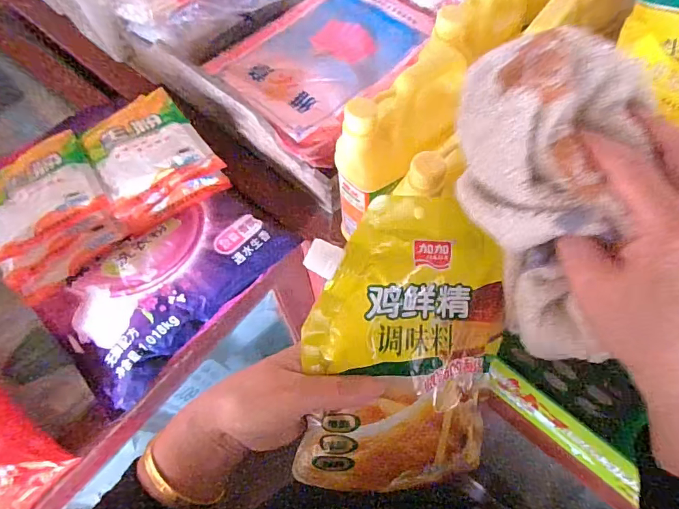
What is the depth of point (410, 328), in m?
0.298
